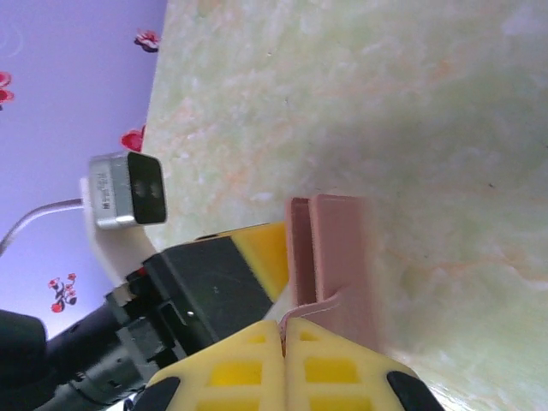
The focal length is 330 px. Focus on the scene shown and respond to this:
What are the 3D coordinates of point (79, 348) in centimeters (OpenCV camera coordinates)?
(-10.5, 7.5, 17.5)

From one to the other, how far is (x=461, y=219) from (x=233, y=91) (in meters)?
0.266

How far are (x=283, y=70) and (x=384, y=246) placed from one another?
0.187 meters

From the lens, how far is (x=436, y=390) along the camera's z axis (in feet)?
0.625

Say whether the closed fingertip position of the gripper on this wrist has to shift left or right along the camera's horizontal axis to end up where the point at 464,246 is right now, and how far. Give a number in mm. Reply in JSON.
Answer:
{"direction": "right", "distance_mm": 105}

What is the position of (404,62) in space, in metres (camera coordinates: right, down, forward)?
(0.087, -0.097, 0.224)

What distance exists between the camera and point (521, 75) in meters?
0.176

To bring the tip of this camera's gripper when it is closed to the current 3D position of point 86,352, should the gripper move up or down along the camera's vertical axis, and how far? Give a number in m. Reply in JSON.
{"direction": "down", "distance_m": 0.041}

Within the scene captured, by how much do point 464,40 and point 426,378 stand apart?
0.664ft

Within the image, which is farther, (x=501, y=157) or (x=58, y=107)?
(x=58, y=107)

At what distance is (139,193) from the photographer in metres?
0.183

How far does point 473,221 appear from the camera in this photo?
0.186 meters

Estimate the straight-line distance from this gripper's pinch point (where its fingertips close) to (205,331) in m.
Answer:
0.059

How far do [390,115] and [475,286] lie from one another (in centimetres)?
12.0

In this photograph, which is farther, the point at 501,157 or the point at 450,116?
the point at 450,116

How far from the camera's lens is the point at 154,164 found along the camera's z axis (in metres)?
0.199

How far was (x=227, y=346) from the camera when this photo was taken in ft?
0.248

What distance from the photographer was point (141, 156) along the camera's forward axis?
0.190m

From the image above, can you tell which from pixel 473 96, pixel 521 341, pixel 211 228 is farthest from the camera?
pixel 211 228

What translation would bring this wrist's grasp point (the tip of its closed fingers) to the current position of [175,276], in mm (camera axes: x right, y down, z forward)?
(-46, -6, 51)

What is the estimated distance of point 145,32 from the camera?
1.885 ft

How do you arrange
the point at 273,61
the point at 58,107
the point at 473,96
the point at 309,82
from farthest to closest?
the point at 58,107 → the point at 273,61 → the point at 309,82 → the point at 473,96

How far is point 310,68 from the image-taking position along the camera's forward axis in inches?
11.20

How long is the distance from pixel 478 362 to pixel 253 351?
0.535 feet

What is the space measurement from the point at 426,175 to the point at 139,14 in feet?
1.880

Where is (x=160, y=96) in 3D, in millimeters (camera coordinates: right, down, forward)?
(-172, -163, 493)

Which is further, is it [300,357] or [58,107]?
[58,107]
